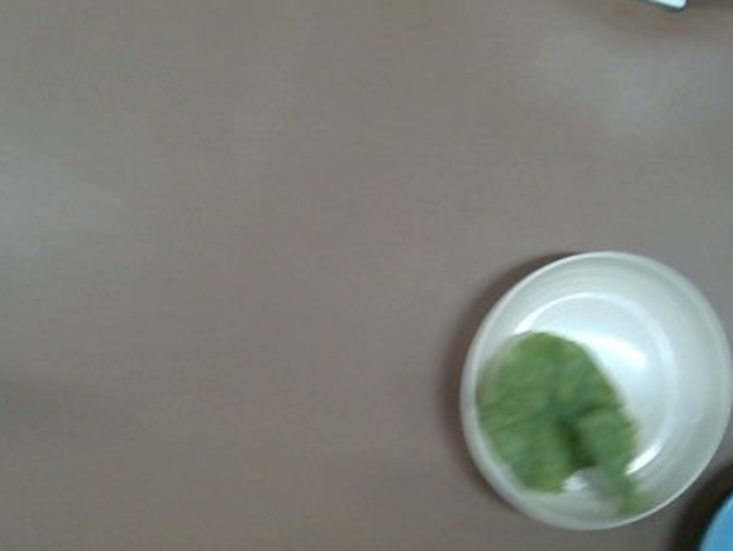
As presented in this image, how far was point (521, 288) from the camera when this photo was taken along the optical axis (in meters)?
0.485

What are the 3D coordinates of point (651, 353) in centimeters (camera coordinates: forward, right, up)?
(51.8, 21.1, -5.8)

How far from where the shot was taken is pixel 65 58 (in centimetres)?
47.2

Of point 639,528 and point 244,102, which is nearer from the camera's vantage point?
point 244,102

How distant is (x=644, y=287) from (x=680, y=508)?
6.92 inches

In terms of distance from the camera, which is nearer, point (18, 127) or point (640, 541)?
point (18, 127)

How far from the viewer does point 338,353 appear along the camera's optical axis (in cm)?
49.4

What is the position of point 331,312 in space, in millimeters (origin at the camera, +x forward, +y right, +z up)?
(494, -25, -27)

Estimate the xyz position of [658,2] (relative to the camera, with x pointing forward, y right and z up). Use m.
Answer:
(0.527, 0.212, 0.197)

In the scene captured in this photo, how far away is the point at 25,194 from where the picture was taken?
0.467m

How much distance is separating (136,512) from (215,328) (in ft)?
0.468

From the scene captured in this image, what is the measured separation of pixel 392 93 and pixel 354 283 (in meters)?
0.136

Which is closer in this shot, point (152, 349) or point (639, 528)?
point (152, 349)

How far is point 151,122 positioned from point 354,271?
0.173 metres

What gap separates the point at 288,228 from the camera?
0.491 meters

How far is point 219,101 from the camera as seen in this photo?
0.486m

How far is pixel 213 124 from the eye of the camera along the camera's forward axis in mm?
485

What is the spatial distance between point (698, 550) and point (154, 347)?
0.439 meters

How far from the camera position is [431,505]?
50.0 centimetres

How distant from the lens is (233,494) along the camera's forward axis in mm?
482

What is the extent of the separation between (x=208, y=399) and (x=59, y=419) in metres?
0.103
